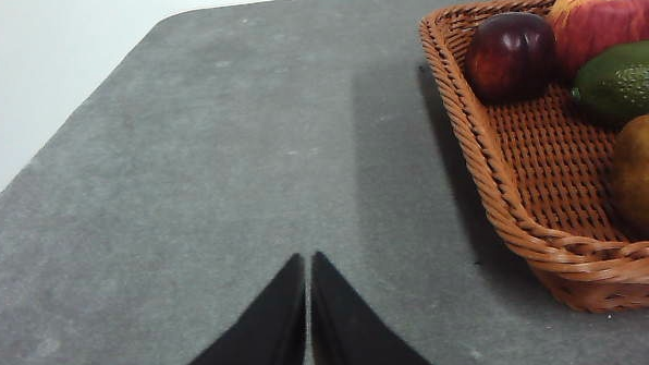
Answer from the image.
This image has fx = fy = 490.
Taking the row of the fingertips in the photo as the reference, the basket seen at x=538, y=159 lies above it.
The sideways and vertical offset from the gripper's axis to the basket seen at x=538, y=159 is 143 mm to the right and 44 mm down.
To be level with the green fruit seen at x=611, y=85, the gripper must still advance 194 mm.
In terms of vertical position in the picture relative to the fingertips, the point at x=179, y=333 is further down.
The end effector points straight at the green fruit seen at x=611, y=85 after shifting 184 mm to the right and 1 mm up.
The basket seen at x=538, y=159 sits 237 mm from the gripper's fingertips.
